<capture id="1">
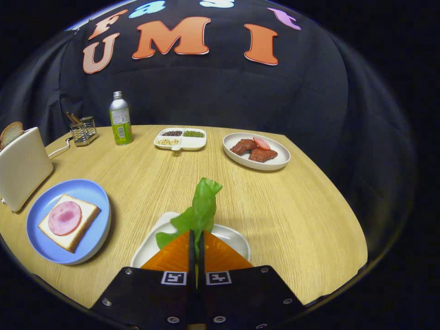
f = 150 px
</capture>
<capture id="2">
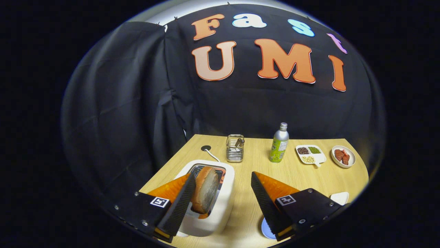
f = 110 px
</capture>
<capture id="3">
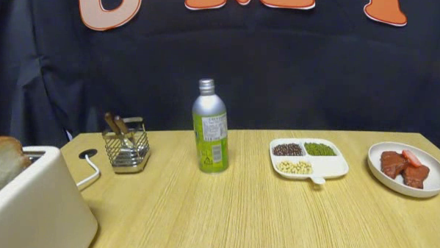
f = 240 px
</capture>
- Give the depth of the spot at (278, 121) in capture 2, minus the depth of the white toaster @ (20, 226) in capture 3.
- 48.7 cm
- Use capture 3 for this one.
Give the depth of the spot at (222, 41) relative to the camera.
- 65.6 cm
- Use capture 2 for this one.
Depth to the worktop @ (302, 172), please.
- 34.7 cm
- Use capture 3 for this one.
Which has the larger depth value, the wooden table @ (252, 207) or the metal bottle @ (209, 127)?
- The metal bottle
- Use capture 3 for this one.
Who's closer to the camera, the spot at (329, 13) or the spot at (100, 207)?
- The spot at (100, 207)
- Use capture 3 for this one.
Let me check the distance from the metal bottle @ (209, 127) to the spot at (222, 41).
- 35.9 cm
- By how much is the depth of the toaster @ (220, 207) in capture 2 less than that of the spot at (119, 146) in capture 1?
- 27.4 cm
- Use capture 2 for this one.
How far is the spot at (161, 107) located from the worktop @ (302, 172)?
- 90.4 cm
